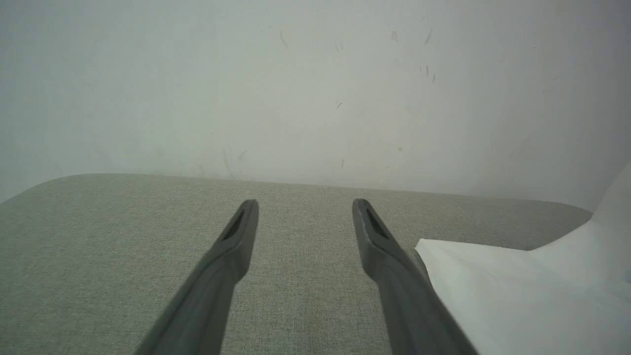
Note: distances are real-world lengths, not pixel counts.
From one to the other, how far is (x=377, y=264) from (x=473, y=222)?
360 mm

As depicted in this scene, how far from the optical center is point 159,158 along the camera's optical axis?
54.5cm

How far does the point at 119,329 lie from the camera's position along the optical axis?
0.586ft

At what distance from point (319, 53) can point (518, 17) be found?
14.98 inches

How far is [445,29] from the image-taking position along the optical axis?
0.43m

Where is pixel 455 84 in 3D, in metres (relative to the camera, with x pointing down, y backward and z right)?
(-0.212, -0.483, 0.287)

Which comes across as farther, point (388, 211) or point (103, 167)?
point (103, 167)

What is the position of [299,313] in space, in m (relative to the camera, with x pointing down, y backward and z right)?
(0.107, -0.204, -0.013)

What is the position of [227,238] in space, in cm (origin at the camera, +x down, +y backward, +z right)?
(1.7, -8.2, -2.9)

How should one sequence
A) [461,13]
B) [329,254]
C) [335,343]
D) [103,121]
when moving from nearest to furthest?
[335,343]
[329,254]
[461,13]
[103,121]

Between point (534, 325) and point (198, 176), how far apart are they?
0.62m

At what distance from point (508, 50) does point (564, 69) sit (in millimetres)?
145

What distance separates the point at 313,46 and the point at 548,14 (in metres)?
0.45

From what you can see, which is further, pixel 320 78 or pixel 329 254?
pixel 320 78

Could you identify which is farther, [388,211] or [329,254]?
[388,211]

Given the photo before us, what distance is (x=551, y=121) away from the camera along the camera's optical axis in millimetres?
523

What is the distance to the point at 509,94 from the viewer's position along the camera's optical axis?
0.49 metres

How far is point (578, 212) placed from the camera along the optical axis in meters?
0.46

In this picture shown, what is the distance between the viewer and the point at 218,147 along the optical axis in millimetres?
537

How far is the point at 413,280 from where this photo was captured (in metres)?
0.07

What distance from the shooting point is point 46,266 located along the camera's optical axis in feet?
0.72

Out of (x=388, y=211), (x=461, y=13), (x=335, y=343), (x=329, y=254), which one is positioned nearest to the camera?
(x=335, y=343)

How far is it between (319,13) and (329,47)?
57 mm
